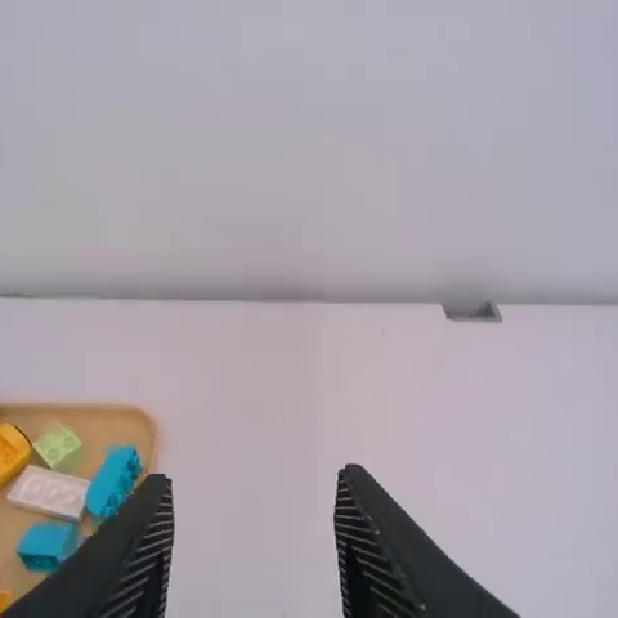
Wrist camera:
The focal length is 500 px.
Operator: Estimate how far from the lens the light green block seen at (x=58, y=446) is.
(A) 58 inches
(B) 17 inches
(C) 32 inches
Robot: (B) 17 inches
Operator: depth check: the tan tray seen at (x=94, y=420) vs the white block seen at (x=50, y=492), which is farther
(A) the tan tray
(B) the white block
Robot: (A) the tan tray
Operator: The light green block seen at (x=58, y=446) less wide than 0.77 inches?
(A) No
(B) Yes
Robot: (A) No
